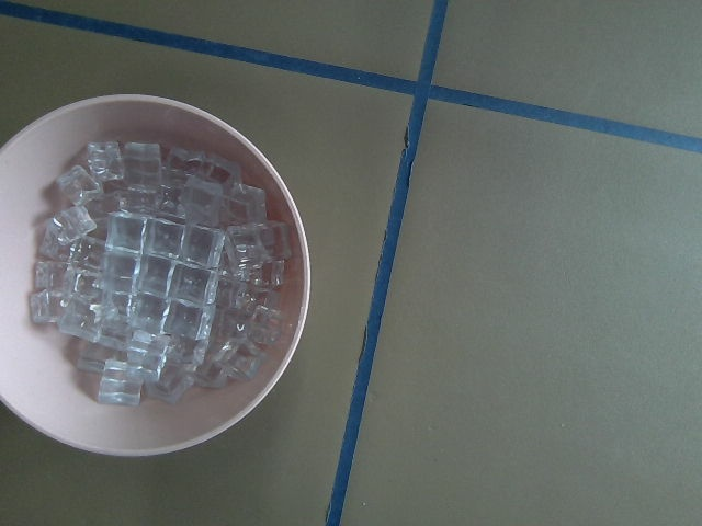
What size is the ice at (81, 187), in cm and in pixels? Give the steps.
True size ≈ 2.2 cm
Opposite edges: (66, 172), (91, 197)
Apparent size = √((91 - 66)² + (197 - 172)²) = 35 px
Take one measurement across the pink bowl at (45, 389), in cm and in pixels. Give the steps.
True size ≈ 20.0 cm
Opposite edges: (155, 96), (155, 454)
Apparent size = 454 - 96 = 358 px
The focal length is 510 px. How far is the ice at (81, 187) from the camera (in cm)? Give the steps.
Distance = focal length × true size / apparent size = 510 × 2.2 / 35 = 32.1 cm
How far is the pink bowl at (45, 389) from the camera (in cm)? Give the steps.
Distance = focal length × true size / apparent size = 510 × 20.0 / 358 = 28.5 cm
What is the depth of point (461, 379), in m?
0.375
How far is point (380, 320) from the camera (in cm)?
37.5
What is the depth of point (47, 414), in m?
0.296
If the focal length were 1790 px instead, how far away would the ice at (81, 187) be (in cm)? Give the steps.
Distance = focal length × true size / apparent size = 1790 × 2.2 / 35 = 112.5 cm
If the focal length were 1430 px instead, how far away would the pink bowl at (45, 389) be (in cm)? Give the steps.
Distance = focal length × true size / apparent size = 1430 × 20.0 / 358 = 79.9 cm
